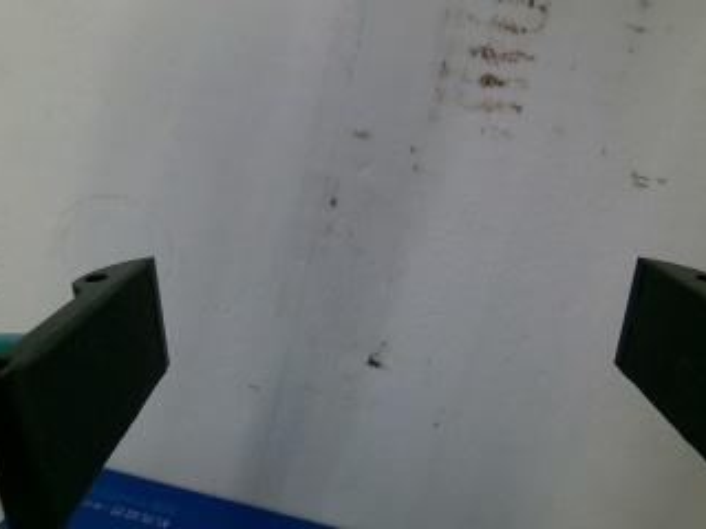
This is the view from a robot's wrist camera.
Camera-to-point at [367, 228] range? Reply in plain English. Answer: Approximately 216 mm.
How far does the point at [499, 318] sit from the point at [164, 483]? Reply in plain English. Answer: Roughly 179 mm.
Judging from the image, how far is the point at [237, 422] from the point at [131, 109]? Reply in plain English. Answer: Approximately 150 mm.
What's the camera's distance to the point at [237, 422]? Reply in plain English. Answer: Approximately 226 mm.
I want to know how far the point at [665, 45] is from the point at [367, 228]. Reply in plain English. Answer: I get 151 mm.
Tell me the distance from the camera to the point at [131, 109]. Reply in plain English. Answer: Roughly 209 mm.
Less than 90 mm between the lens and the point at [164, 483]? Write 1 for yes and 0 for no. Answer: 0
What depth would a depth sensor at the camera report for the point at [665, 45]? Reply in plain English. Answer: It's roughly 207 mm from the lens.
